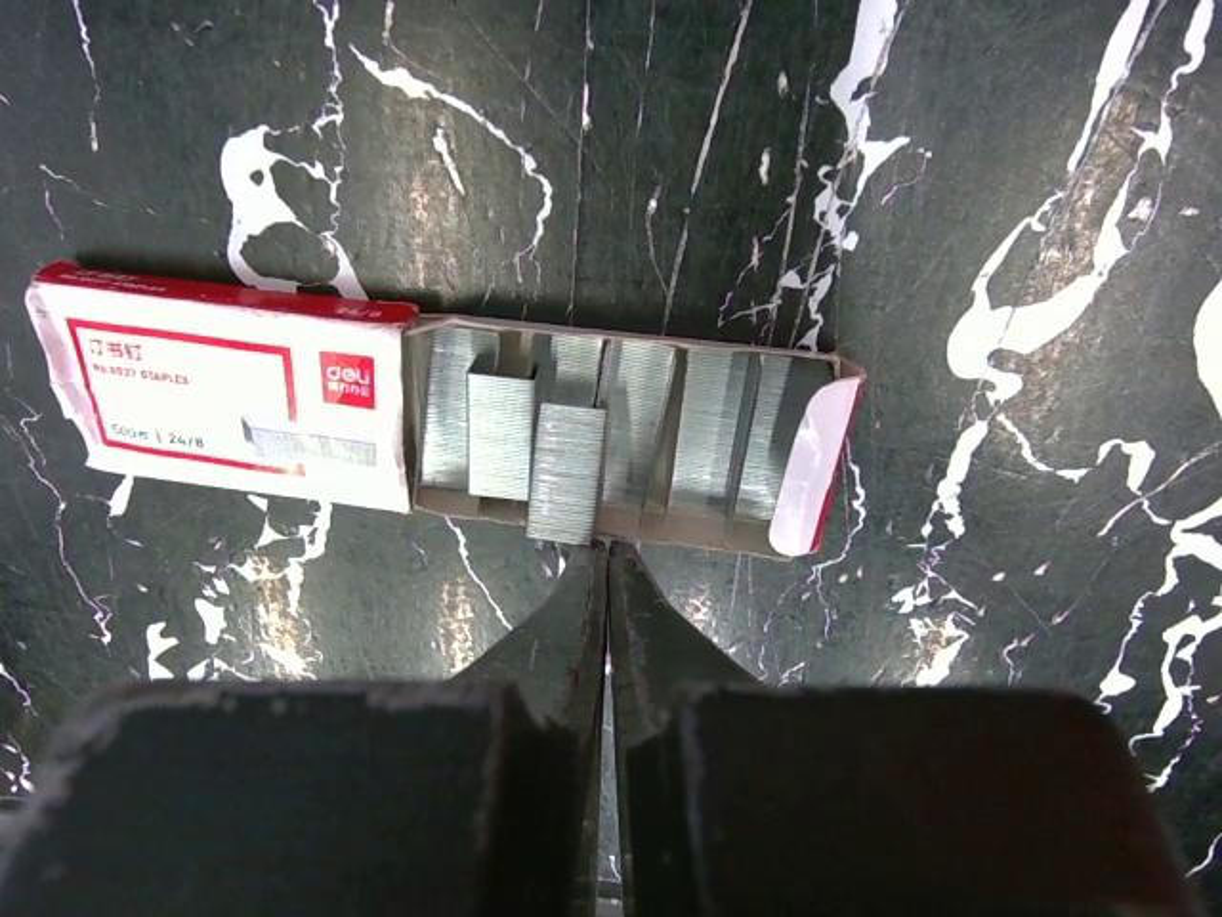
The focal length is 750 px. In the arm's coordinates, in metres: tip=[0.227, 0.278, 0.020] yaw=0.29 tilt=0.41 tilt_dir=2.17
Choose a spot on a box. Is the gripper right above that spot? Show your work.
Box: at (193, 383)
Where the gripper would land: (617, 533)
Error right in the picture: about -0.076 m
Error up in the picture: about 0.038 m
Picture right, in the arm's axes = (cos(yaw), sin(yaw)) = (cos(0.29), sin(0.29)) = (0.958, 0.286)
Picture up, in the arm's axes = (-sin(yaw), cos(yaw)) = (-0.286, 0.958)
Move = error right * picture right + error up * picture up = -0.076 * (0.958, 0.286) + 0.038 * (-0.286, 0.958) = (-0.084, 0.015) m
New position = tip + move = (0.227, 0.278) + (-0.084, 0.015) = (0.143, 0.293) m
Length of the move = sqrt((-0.084)^2 + 0.015^2) = 0.085 m
Lined up (within 0.02 m)? 0.085 >= 0.02, so no
